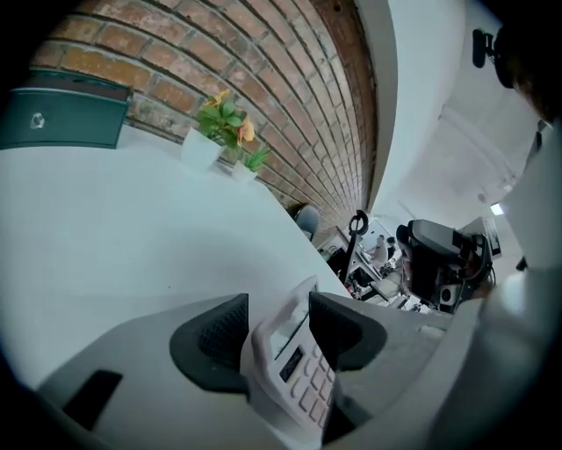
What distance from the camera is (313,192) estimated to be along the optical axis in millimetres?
840

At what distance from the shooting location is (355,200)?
1.632 metres

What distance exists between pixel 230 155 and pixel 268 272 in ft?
1.199

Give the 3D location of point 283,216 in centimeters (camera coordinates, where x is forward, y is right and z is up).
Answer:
(39.7, 0.6, 2.7)

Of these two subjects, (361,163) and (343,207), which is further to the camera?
(343,207)

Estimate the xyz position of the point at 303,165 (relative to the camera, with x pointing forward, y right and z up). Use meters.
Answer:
(0.589, 0.104, 0.283)

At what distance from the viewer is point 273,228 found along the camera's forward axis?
0.295m

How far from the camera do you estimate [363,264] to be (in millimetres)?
1464

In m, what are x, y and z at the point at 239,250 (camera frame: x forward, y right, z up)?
(0.174, -0.057, -0.035)

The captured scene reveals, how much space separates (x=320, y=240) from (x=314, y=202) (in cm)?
130.3

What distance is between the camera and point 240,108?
0.900ft

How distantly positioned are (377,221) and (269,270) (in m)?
4.454

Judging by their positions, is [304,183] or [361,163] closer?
[304,183]

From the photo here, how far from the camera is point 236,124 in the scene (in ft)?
0.574

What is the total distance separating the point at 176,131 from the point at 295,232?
16.14 inches

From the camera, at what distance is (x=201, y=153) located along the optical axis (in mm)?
205

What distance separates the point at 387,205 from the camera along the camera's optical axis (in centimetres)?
264.2

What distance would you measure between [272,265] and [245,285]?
0.217 feet

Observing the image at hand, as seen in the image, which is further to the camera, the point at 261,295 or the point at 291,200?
the point at 291,200

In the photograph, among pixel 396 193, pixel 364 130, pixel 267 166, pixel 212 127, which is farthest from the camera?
pixel 396 193

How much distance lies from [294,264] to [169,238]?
0.673 ft

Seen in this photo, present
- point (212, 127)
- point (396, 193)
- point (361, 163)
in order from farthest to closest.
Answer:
point (396, 193) → point (361, 163) → point (212, 127)

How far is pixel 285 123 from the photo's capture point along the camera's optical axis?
0.377 m
